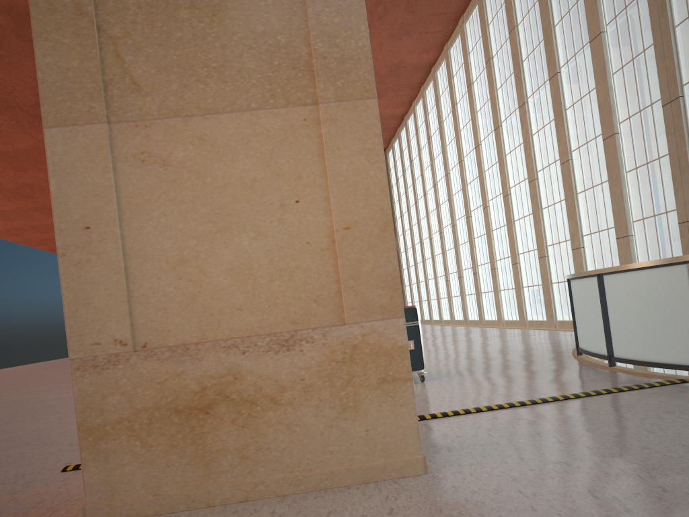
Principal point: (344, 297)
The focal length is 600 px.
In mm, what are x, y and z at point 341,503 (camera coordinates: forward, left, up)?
(4920, 25, -1704)

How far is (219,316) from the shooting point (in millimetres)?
5407

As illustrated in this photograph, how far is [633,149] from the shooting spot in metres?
19.5

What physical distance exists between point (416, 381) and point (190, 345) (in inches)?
292

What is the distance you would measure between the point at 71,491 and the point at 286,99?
4740 millimetres

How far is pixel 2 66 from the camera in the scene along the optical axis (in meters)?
32.8

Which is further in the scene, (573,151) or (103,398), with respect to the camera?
(573,151)

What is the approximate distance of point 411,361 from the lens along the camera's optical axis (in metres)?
11.7

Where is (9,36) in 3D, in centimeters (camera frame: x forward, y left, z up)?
(2984, 1681, 1307)

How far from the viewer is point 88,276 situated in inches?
208

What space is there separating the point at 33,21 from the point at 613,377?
29.8ft

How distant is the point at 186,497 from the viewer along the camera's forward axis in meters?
5.26

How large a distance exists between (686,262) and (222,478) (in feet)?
22.6

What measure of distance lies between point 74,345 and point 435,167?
132 feet

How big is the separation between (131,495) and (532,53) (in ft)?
85.4

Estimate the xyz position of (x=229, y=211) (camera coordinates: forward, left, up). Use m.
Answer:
(5.45, 1.06, 0.79)

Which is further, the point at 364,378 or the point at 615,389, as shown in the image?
the point at 615,389

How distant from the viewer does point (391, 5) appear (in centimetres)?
3146

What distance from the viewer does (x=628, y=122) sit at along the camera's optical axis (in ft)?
64.4

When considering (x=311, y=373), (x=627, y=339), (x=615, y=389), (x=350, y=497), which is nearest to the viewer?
(x=350, y=497)

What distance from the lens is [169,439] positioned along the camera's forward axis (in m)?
5.30

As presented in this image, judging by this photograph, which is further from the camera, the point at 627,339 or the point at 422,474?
the point at 627,339

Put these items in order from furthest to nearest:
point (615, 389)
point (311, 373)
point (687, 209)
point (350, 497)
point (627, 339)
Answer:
point (687, 209)
point (627, 339)
point (615, 389)
point (311, 373)
point (350, 497)
